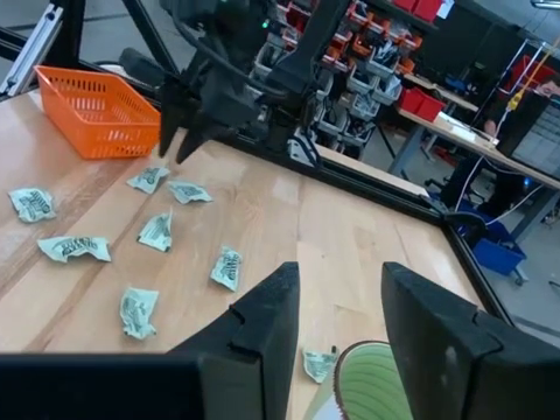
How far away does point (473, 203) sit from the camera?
3025 mm

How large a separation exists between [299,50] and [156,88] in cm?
27.6

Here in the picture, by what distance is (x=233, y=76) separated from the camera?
0.402 metres

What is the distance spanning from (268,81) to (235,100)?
23.0cm

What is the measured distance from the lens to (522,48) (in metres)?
3.871

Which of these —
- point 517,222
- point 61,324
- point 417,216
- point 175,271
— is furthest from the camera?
point 517,222

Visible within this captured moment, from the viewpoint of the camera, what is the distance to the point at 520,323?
2.208 meters

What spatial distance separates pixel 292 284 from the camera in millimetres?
88

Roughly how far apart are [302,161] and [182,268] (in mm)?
353

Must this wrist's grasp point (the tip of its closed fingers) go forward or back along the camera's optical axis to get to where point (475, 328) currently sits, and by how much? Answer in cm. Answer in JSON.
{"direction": "back", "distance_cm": 4.4}

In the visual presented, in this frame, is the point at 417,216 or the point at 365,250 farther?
the point at 417,216

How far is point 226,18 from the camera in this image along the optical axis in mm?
368

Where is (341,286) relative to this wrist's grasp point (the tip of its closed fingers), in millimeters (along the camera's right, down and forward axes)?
(58, 74, 348)

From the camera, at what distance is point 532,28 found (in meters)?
4.012

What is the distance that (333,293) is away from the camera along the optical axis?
0.439m

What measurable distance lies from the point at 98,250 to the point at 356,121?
2.072 m

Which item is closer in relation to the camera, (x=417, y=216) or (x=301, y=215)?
(x=301, y=215)

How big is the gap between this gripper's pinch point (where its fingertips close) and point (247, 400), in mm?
63

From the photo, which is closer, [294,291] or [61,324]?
[294,291]

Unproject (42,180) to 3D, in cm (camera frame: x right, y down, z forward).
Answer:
(-25.2, -3.2, 41.4)

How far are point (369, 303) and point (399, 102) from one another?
6.340 ft

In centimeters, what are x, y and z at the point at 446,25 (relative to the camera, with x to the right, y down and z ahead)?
(169.6, -188.5, 372.8)

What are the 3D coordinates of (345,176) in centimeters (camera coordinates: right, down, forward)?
(12.4, -6.2, 70.0)

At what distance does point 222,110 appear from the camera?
0.395m

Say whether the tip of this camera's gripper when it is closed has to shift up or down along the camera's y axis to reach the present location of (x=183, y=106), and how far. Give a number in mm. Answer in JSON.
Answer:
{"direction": "up", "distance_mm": 134}

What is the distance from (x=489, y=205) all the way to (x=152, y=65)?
3138mm

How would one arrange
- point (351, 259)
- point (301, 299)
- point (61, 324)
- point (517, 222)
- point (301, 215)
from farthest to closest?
point (517, 222), point (301, 215), point (351, 259), point (301, 299), point (61, 324)
